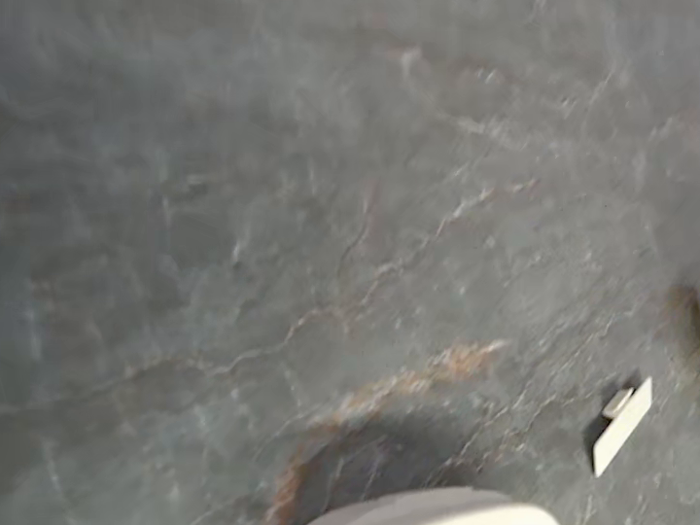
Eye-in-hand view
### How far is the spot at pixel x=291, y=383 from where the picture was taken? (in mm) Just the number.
192

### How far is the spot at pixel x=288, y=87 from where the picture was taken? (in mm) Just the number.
206

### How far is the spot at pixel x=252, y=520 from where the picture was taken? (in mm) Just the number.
180

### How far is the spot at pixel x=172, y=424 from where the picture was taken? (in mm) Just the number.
173

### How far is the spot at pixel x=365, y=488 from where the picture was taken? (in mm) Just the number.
199

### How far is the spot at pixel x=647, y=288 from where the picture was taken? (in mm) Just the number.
308

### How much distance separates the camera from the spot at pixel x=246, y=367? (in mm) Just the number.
186

